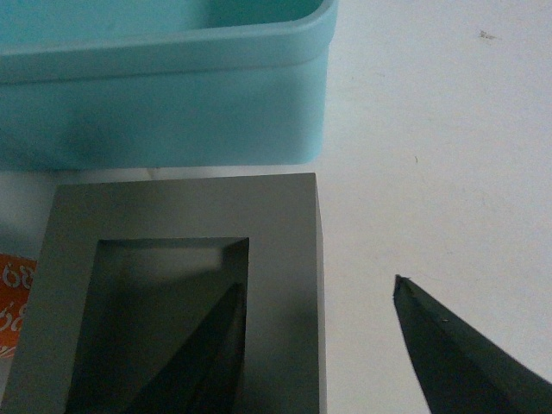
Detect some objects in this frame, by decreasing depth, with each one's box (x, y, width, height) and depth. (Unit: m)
1. orange packet: [0, 254, 36, 104], 0.142 m
2. light blue plastic bin: [0, 0, 336, 170], 0.127 m
3. gray square tray: [2, 174, 323, 240], 0.112 m

